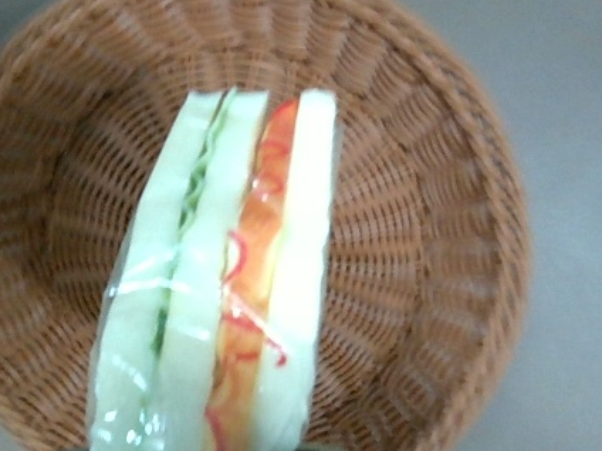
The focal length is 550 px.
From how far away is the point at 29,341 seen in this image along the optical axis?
29.7cm

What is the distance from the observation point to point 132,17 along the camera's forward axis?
0.269m

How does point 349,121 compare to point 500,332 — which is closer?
point 500,332

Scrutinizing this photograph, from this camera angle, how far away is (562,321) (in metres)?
0.328

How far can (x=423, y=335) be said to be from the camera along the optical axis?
0.999 feet

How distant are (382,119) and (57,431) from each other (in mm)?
244

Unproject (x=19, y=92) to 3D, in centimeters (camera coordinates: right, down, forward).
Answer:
(-14.1, -6.6, 26.8)

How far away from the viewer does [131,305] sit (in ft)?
0.374

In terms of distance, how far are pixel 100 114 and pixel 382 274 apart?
181mm

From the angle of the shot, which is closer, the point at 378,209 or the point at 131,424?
the point at 131,424

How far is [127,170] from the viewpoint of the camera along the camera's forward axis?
304 mm

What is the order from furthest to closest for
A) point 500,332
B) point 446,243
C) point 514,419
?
point 514,419, point 446,243, point 500,332

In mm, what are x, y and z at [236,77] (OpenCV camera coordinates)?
(-35, -80, 297)

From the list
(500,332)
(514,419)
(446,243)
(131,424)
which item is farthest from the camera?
(514,419)

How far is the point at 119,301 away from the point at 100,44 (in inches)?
7.98

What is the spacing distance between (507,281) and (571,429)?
13.7cm

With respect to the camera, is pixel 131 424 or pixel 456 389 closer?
pixel 131 424

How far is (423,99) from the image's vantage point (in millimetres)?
269

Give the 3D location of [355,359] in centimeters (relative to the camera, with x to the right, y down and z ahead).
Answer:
(3.1, 7.7, 31.5)

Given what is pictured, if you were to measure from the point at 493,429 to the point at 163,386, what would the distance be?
0.288 meters

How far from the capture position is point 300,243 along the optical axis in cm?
12.6

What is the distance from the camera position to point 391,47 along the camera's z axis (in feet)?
0.859

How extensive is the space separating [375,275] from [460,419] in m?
0.085
